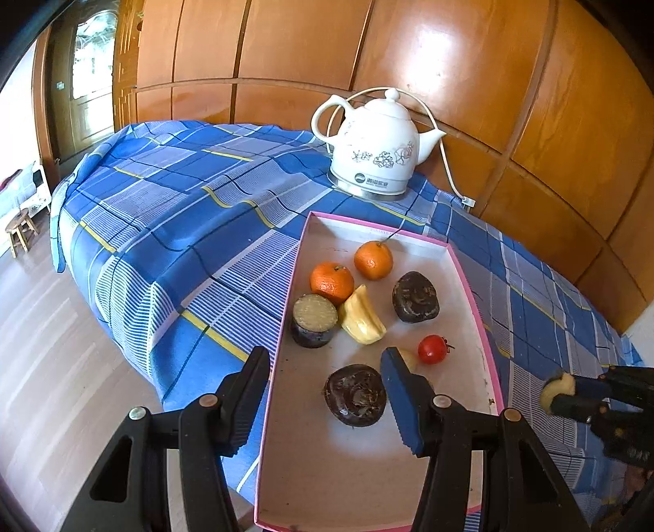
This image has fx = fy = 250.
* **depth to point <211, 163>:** 16 inches.
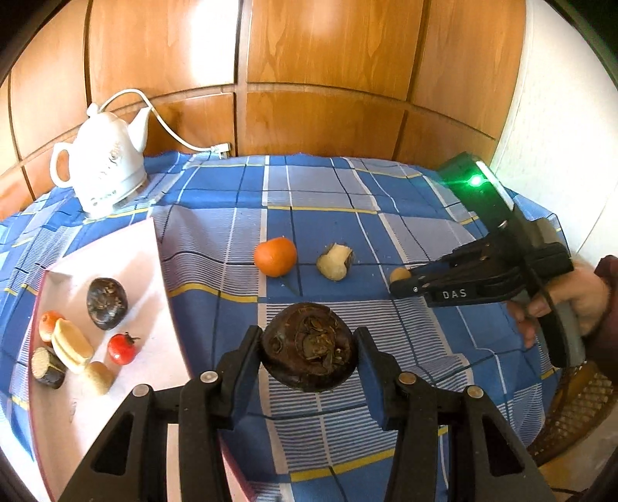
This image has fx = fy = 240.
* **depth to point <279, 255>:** 9 inches.
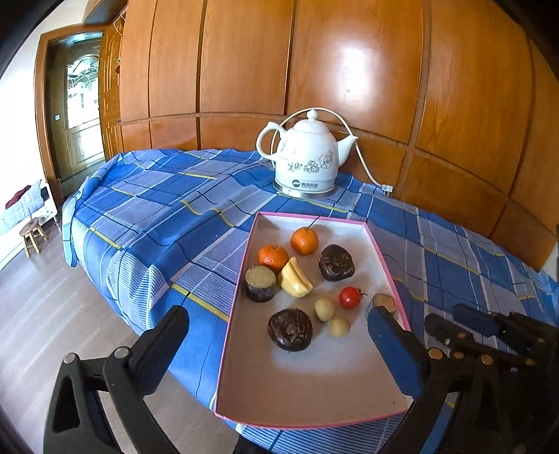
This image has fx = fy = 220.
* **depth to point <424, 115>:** 16 inches.
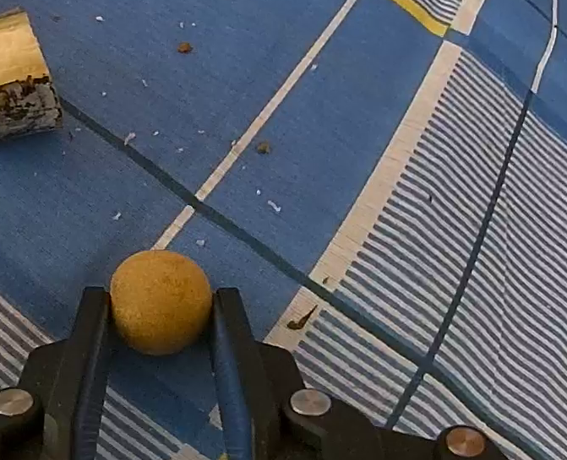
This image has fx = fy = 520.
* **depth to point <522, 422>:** 6 inches.
